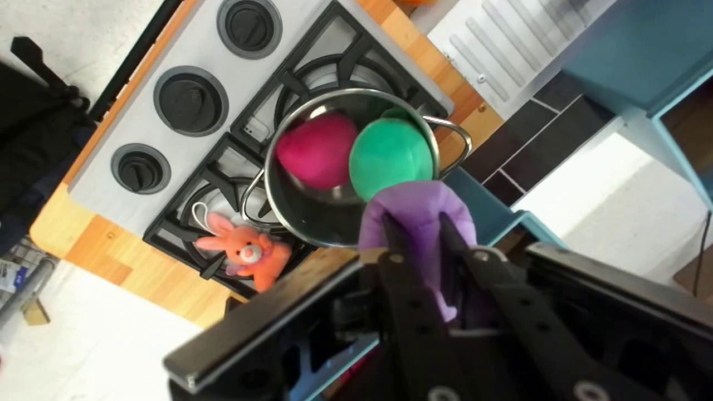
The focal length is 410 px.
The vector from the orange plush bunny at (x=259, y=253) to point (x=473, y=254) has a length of 26 cm.
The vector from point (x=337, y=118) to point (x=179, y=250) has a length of 21 cm.
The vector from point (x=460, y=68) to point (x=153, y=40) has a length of 28 cm.
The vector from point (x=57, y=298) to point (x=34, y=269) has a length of 21 cm.
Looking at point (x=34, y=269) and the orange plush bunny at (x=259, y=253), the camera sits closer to the orange plush bunny at (x=259, y=253).
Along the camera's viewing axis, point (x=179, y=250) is 39 cm out.
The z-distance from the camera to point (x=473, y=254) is 13 cm.
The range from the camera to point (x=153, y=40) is 38 cm.
